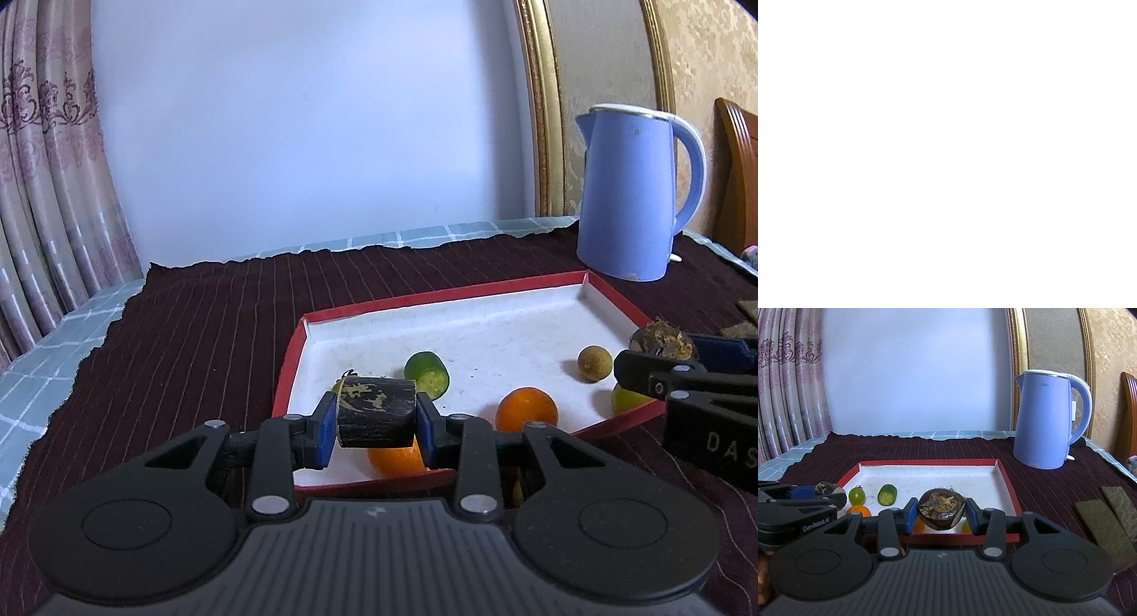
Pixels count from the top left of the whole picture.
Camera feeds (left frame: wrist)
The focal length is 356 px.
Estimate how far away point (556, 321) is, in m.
0.332
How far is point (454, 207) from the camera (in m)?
0.863
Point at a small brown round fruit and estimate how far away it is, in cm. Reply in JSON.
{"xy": [593, 363], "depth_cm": 24.5}
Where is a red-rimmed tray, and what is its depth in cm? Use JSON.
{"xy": [474, 290], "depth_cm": 35.0}
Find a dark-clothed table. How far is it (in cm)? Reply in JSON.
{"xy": [214, 323], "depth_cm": 43.6}
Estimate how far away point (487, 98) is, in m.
0.706
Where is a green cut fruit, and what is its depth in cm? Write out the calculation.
Location: (427, 373)
Opposite edges: (412, 356), (445, 392)
Span in pixels = √((445 - 412)² + (392 - 356)²) = 49 px
Actual span ≈ 3.8 cm
Depth = focal length · actual span / span in pixels = 356 · 3.8 / 49 = 27.6 cm
